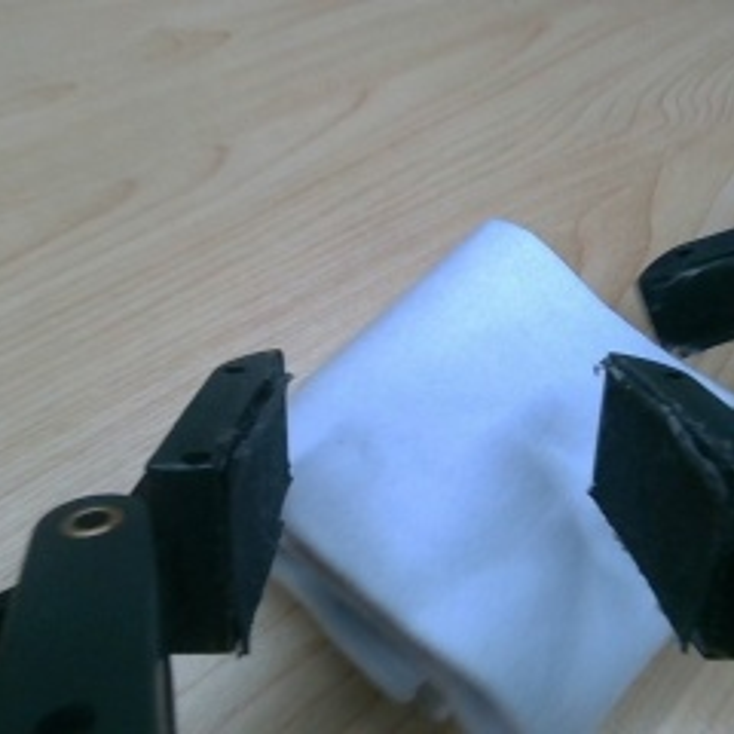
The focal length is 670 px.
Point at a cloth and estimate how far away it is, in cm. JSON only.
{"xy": [457, 570], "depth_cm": 9.4}
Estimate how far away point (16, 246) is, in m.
0.180
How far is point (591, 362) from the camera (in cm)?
11.6
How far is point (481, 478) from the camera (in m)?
0.101
